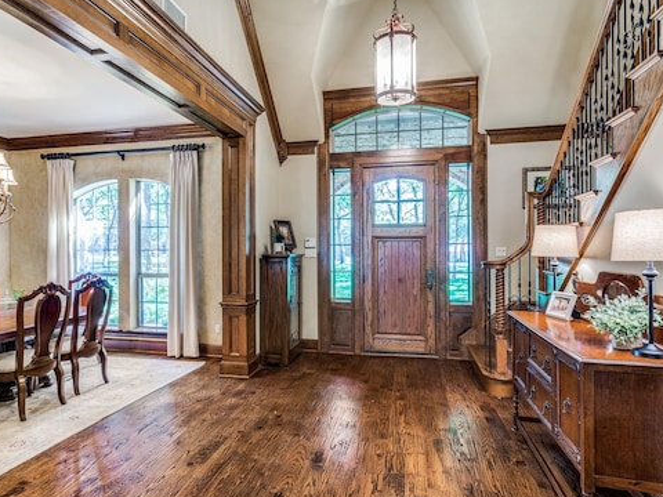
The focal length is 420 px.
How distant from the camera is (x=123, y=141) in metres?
5.66

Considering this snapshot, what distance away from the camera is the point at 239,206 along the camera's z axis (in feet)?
14.7

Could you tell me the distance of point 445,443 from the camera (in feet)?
9.70

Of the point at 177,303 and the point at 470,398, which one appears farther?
the point at 177,303

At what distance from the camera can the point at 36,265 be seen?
5.84 m

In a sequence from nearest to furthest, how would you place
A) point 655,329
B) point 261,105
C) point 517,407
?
1. point 655,329
2. point 517,407
3. point 261,105

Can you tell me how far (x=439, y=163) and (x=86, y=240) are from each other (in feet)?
16.4

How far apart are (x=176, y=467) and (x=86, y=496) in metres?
0.50

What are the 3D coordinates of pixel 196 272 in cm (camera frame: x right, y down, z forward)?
(-175, 31, 538)

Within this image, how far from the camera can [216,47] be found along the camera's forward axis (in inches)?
146

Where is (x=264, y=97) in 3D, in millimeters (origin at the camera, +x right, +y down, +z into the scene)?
(-793, -1766, 4942)

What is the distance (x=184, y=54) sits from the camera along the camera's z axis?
319 cm

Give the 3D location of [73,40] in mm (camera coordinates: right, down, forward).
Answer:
(-1434, -1154, 2303)

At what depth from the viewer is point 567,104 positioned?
4.83m

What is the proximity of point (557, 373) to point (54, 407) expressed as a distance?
387 cm

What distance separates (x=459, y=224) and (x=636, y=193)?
9.37 ft

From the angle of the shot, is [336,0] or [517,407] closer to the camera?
[517,407]

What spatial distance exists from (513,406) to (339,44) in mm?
4293

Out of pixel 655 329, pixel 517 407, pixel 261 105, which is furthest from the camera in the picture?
pixel 261 105

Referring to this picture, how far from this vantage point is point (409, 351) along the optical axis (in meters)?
5.35

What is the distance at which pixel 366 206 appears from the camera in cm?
543

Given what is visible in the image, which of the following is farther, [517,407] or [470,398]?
[470,398]

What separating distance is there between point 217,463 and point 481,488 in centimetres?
159
